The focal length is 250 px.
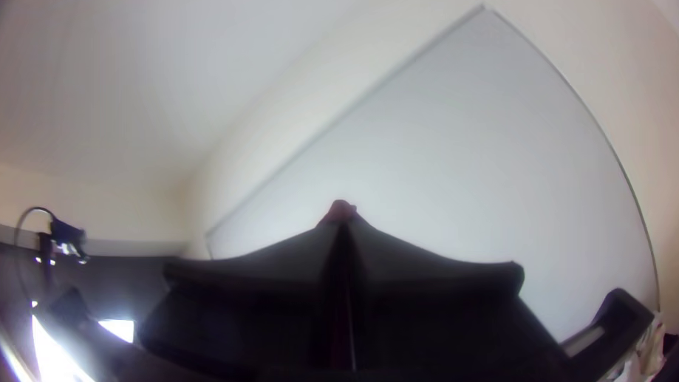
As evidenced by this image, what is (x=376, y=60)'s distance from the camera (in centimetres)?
84.0

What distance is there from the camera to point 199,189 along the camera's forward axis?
4.546 feet

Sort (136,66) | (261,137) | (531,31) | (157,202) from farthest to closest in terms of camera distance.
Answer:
(157,202), (261,137), (136,66), (531,31)

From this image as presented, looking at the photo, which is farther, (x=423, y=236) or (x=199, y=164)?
(x=199, y=164)

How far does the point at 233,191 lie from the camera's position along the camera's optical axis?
1.216 m

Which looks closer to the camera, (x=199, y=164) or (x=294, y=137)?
(x=294, y=137)

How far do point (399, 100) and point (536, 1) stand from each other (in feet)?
2.339

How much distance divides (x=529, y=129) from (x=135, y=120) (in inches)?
61.82

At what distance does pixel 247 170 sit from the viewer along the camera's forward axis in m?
1.162

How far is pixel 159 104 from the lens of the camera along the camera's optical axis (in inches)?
34.55

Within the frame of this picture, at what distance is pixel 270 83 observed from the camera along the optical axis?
107.6 centimetres

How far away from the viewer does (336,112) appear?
92.4 centimetres

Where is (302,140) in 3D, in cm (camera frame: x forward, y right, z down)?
(100.0, -14.9, -20.3)

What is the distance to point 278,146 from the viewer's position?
1.060 m

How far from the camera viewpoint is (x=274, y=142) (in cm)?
107.0

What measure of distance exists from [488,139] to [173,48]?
1.151 metres

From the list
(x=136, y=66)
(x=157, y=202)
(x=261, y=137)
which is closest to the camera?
(x=136, y=66)

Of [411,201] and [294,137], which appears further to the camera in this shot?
[294,137]

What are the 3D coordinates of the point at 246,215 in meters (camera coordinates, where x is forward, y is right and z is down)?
(1.173, -0.449, 0.126)

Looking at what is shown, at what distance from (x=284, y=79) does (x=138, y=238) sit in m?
1.291

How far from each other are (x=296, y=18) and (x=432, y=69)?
566 millimetres

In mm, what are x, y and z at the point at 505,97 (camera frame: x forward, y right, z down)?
(636, 524, -278)

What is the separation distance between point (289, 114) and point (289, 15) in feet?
1.367
